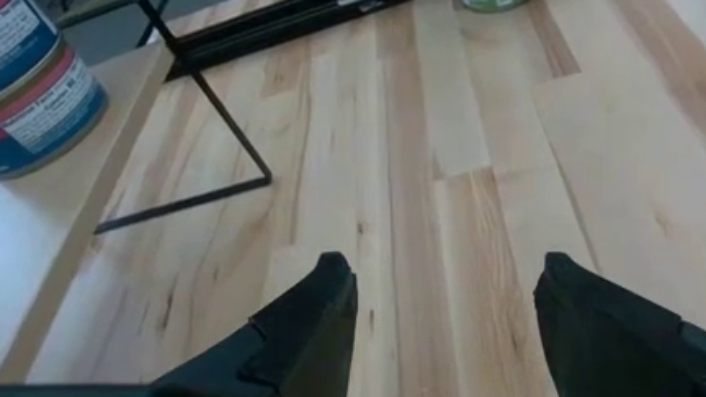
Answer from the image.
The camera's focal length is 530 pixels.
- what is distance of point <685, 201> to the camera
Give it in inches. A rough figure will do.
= 12
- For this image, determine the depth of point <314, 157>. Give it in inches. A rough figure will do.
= 18
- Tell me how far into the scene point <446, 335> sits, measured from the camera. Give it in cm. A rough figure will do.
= 30
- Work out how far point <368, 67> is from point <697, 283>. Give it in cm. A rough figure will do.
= 36
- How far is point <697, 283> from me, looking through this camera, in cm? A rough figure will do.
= 27
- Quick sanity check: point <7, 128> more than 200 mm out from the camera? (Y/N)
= Y.
